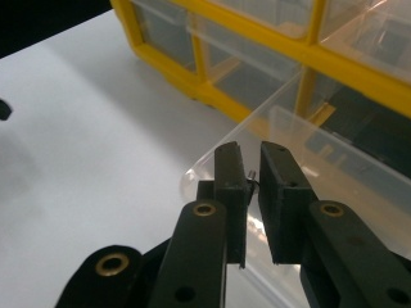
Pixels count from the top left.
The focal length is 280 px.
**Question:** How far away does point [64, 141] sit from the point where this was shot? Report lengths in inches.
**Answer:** approx. 12.3in

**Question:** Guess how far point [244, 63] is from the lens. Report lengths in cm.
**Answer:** approx. 23.5cm

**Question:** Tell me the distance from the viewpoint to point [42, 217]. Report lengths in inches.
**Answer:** approx. 10.2in

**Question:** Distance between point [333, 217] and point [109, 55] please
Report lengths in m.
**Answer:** approx. 0.404m

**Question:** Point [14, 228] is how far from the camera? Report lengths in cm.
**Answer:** approx. 25.5cm

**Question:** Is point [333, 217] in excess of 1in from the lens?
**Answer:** yes

